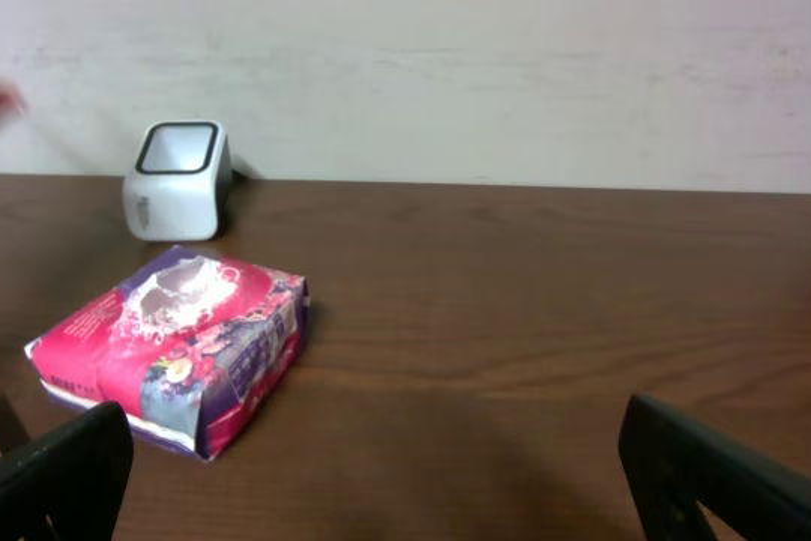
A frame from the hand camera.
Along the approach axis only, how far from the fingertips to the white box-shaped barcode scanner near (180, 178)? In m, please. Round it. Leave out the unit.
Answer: 0.37
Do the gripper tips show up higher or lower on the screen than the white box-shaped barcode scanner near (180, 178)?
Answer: lower
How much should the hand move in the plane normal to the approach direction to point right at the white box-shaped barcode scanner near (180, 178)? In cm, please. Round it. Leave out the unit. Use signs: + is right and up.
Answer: -18, -4
